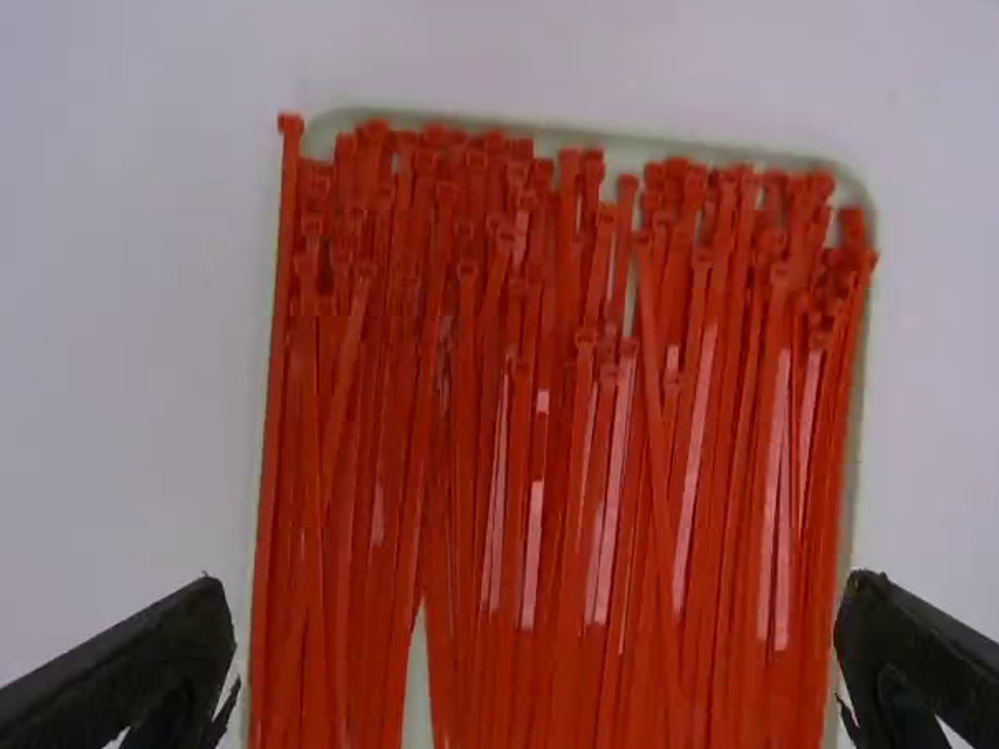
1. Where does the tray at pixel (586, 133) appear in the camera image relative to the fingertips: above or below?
Above
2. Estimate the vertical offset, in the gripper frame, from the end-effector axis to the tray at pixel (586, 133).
Up 43 mm
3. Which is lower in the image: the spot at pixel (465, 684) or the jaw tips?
The spot at pixel (465, 684)
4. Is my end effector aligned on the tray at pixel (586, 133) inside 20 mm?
No
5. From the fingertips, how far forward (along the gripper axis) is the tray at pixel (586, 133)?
Approximately 231 mm
